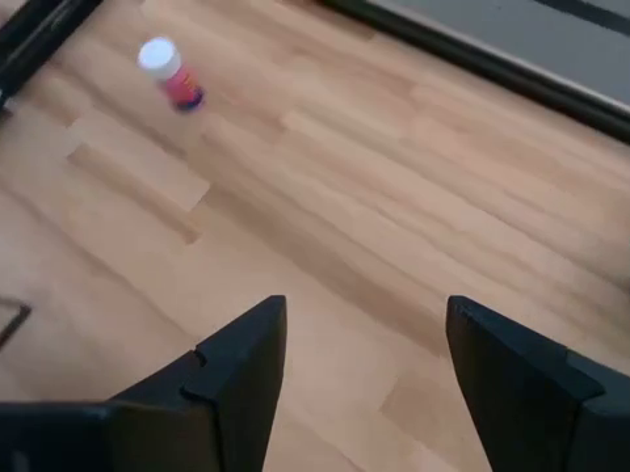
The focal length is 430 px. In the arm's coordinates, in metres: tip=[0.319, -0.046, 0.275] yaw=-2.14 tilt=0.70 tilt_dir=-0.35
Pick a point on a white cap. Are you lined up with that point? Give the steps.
White cap: pixel (158, 53)
Where the gripper would land if it went straight down: (401, 361)
Error right in the picture ≈ -0.225 m
Error up in the picture ≈ 0.294 m
Picture right, in the arm's axes = (cos(yaw), sin(yaw)) = (cos(-2.14), sin(-2.14)) = (-0.539, -0.842)
Picture up, in the arm's axes = (-sin(yaw), cos(yaw)) = (0.842, -0.539)
Move = error right × picture right + error up × picture up = -0.225 × (-0.539, -0.842) + 0.294 × (0.842, -0.539) = (0.369, 0.031) m
Target = tip + move = (0.319, -0.046) + (0.369, 0.031) = (0.688, -0.015) m
Length of the move = √(0.369² + 0.031²) = 0.370 m
Lined up (within 0.02 m)? 0.370 ≥ 0.02, so no
